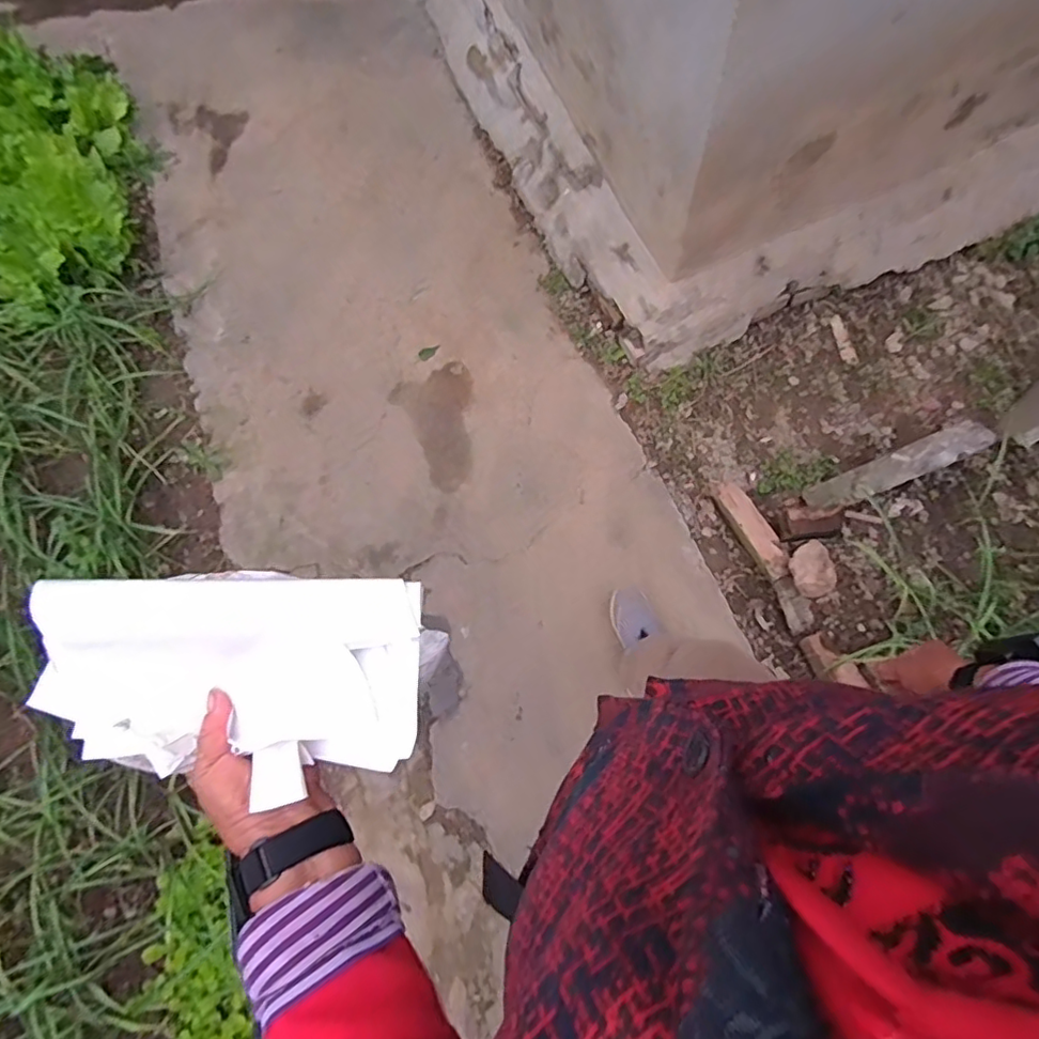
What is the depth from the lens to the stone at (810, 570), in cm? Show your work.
Opposite edges: (802, 544), (823, 597)
Actual size across the line of sight ≈ 11.3 cm
Size in the image = sqrt((823 - 802)^2 + (597 - 544)^2) = 57 px
Focal length ≈ 610 px
Distance = focal length * actual size / size in the image = 610 * 11.3 / 57 = 120.9 cm
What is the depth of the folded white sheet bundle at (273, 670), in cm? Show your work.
Opposite edges: (37, 630), (450, 641)
Actual size across the line of sight ≈ 27.7 cm
Size in the image = sqrt((450 - 37)^2 + (641 - 630)^2) = 413 px
Distance = focal length * actual size / size in the image = 610 * 27.7 / 413 = 40.9 cm
